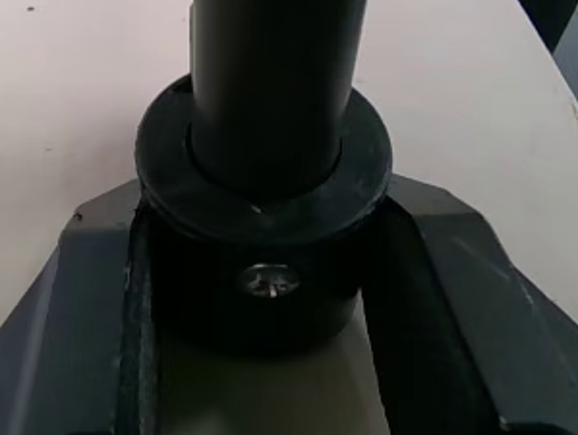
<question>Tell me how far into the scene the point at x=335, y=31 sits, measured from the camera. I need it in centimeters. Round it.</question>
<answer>I'd estimate 7 cm.</answer>
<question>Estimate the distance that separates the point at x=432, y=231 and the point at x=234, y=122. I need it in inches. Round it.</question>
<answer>1 in</answer>
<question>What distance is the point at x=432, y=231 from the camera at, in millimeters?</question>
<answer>78 mm from the camera.</answer>
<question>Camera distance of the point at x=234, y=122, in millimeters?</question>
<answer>74 mm.</answer>
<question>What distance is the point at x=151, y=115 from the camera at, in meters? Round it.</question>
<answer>It's about 0.09 m away.</answer>
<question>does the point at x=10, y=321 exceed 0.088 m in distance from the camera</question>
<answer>nope</answer>
